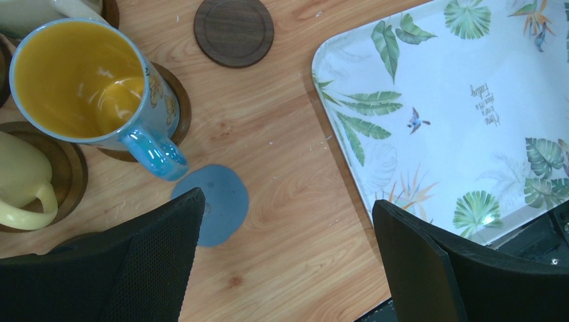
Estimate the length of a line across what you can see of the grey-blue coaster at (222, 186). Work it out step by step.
True size ≈ 8.0 cm
Opposite edges: (196, 171), (231, 233)
Size in the image = √((231 − 196)² + (233 − 171)²) = 71 px
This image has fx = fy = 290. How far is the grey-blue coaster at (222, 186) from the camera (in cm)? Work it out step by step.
Distance = focal length × true size / size in the image = 290 × 8.0 / 71 = 32.7 cm
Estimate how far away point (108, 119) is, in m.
0.30
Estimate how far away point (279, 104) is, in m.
0.34
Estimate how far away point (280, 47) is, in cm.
34.2
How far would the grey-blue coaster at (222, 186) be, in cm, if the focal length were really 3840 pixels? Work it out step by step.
Distance = focal length × true size / size in the image = 3840 × 8.0 / 71 = 432.7 cm
